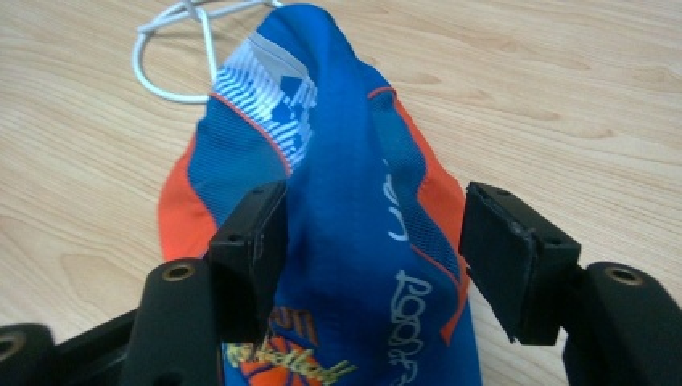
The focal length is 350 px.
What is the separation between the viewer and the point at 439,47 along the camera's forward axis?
27.9 centimetres

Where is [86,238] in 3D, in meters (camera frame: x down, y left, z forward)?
(0.028, 0.153, 0.208)

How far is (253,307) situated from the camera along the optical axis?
7.3 cm

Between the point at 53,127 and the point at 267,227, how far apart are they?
266mm

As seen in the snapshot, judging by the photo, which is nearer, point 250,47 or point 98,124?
point 250,47

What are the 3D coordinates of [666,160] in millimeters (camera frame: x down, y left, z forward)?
(-20, -205, 218)

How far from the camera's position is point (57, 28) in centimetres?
31.3

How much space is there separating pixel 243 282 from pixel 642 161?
26.0 centimetres

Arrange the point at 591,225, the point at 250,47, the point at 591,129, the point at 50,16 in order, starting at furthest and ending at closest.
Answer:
the point at 50,16 > the point at 591,129 > the point at 591,225 > the point at 250,47

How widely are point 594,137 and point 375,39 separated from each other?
0.573 feet

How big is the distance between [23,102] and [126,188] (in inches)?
5.25

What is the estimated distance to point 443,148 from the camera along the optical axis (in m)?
0.23

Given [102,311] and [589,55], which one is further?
[589,55]

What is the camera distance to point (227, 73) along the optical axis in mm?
189

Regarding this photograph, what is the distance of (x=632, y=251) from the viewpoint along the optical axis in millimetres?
191

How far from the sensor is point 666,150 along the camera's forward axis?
22.2 centimetres

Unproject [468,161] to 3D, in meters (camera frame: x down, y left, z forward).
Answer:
(-0.020, -0.082, 0.224)

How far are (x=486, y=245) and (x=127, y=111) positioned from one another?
10.60 inches

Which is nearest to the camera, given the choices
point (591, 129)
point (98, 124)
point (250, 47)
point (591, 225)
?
point (250, 47)

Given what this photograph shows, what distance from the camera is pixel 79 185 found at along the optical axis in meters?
0.23

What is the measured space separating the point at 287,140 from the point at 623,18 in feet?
1.01

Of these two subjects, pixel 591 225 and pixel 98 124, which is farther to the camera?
pixel 98 124

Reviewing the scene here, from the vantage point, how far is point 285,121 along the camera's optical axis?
17.4cm
